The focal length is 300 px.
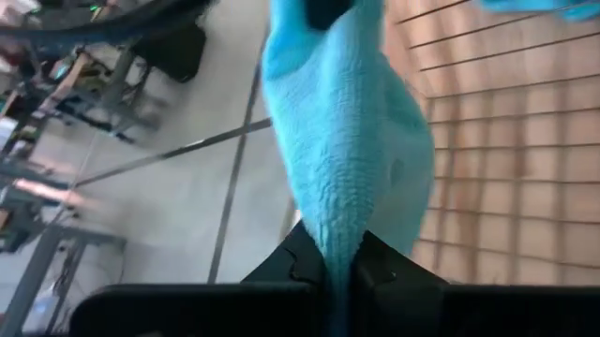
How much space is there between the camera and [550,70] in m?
0.246

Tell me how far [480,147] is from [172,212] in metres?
2.326

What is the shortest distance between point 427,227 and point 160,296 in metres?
0.261

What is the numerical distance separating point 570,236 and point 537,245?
0.019 m

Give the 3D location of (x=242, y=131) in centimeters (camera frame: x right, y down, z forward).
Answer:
(-41.3, -27.4, 209.4)

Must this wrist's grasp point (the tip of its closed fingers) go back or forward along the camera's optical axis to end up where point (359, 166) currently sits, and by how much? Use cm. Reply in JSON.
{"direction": "back", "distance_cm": 2.3}

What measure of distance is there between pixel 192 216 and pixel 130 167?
59.24 inches

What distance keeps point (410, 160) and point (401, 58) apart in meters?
0.274

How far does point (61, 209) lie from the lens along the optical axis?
3129mm

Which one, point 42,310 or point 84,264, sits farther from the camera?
point 84,264

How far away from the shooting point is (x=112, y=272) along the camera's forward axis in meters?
2.464

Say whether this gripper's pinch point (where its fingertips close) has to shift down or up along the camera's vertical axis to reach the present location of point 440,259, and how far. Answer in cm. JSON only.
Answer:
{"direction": "down", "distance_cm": 5.2}

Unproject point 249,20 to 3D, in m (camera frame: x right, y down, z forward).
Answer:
(-0.476, -1.372, 2.738)

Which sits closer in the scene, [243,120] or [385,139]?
[385,139]

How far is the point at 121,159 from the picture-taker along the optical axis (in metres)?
3.323

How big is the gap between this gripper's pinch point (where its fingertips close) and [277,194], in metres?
1.540

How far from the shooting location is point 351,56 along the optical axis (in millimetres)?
99

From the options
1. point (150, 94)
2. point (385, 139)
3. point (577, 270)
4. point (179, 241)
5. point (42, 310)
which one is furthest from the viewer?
point (150, 94)

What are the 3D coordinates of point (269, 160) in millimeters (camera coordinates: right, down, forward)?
(-192, -63, 1786)

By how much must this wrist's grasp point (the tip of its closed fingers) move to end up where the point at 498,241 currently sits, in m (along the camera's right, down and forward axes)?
(0.136, 0.033, 0.114)

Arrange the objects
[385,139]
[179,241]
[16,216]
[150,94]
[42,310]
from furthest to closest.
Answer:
1. [150,94]
2. [16,216]
3. [42,310]
4. [179,241]
5. [385,139]

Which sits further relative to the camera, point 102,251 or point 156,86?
point 156,86

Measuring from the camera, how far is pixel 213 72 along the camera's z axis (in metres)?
2.790

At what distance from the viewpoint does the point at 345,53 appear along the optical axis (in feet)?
0.329

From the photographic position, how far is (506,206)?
0.229 m

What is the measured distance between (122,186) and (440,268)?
3.440m

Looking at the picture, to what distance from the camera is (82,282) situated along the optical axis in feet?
8.739
